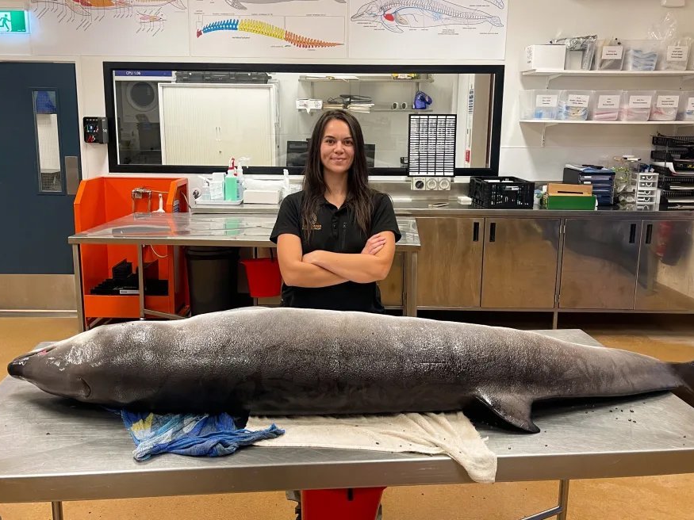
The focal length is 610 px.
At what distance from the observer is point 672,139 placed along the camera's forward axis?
4.80m

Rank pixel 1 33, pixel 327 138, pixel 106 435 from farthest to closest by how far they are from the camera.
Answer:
1. pixel 1 33
2. pixel 327 138
3. pixel 106 435

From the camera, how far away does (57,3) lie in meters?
4.62

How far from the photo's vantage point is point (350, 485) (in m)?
1.36

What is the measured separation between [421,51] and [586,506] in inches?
139

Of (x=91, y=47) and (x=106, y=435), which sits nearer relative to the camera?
(x=106, y=435)

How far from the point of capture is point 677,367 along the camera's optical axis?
1778 millimetres

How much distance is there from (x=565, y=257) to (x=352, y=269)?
2.89 meters

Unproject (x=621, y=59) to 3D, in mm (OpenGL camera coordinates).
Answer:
(2058, 1511, -4662)

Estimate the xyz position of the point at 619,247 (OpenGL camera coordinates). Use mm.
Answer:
(2002, 91, -4574)

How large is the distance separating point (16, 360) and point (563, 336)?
1.72 m

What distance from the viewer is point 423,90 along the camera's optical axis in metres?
4.99

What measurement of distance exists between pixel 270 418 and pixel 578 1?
4535 millimetres

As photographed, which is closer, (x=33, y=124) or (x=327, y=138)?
(x=327, y=138)

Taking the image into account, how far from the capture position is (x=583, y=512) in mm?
2534

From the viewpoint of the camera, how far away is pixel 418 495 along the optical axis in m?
2.63

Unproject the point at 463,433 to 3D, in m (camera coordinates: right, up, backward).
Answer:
(0.28, -0.41, -1.45)

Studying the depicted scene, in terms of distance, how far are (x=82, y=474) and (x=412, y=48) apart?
429 centimetres

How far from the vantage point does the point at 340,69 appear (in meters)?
4.84

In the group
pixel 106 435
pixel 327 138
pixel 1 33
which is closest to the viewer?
pixel 106 435

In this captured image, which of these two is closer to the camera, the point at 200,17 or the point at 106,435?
the point at 106,435

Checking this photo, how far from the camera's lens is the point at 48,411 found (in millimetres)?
1517

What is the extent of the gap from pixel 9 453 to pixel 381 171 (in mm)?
4069
